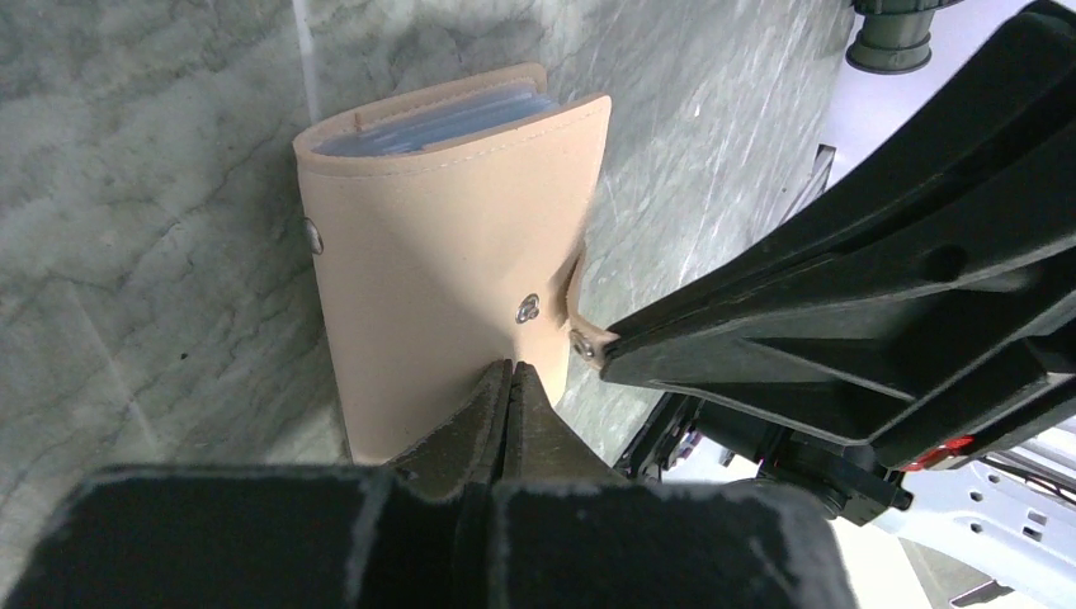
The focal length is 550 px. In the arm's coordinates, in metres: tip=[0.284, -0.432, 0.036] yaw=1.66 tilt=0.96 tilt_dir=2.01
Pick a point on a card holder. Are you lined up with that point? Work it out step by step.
Card holder: pixel (446, 221)
Where the gripper would land if lowered straight down: (451, 339)
Error right in the image ~ -0.022 m
Error up in the image ~ 0.054 m
Image right, in the arm's axes = (cos(yaw), sin(yaw)) = (cos(1.66), sin(1.66)) = (-0.089, 0.996)
Image up, in the arm's axes = (-sin(yaw), cos(yaw)) = (-0.996, -0.089)
Move = error right * image right + error up * image up = -0.022 * (-0.089, 0.996) + 0.054 * (-0.996, -0.089) = (-0.052, -0.027) m
New position = tip + move = (0.284, -0.432) + (-0.052, -0.027) = (0.232, -0.459) m
Length of the move = sqrt((-0.052)**2 + (-0.027)**2) = 0.059 m
Lined up (within 0.02 m)? 0.059 >= 0.02, so no
